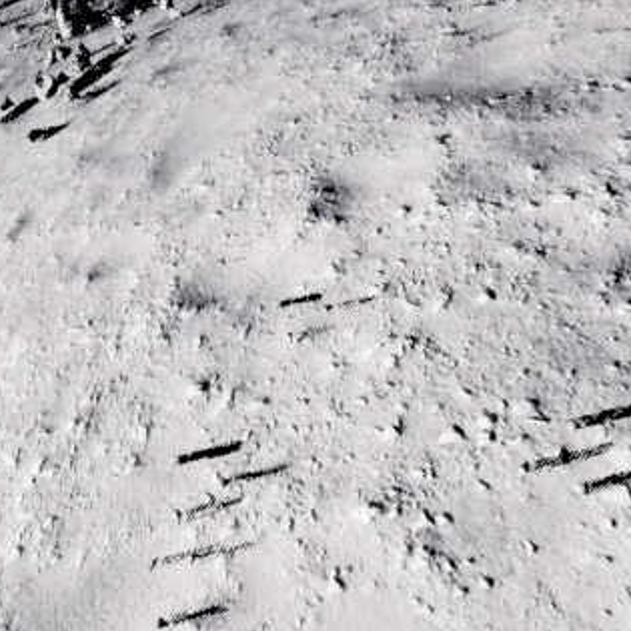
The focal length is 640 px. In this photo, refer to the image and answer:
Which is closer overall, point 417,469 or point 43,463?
point 417,469

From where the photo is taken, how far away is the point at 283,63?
6.56 m

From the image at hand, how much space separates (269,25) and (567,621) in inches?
307

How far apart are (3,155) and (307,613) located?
9455mm

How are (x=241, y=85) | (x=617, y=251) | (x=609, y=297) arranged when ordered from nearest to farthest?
(x=609, y=297) < (x=617, y=251) < (x=241, y=85)

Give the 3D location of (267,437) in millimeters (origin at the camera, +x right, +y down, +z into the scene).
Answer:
(-224, 553, 2843)

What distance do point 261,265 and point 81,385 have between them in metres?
1.37

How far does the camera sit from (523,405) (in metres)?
2.42

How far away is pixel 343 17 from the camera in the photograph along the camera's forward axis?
7.00 m

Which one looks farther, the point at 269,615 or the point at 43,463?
the point at 43,463

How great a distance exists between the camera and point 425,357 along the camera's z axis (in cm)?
278

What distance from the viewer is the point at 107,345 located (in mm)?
4114

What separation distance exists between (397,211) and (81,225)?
345 cm

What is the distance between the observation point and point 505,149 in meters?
3.73

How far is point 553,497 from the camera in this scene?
2.11 metres

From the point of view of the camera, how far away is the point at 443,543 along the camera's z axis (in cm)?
213

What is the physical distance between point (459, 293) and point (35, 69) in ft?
71.4

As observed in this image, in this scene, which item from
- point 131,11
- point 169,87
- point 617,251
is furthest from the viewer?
point 131,11

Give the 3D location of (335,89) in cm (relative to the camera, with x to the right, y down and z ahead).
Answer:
(14, -184, 539)

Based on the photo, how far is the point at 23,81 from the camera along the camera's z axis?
1870 cm

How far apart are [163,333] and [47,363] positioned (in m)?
1.07

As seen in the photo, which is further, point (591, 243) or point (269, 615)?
point (591, 243)

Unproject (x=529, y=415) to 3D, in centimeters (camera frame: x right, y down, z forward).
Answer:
(76, 37, 237)
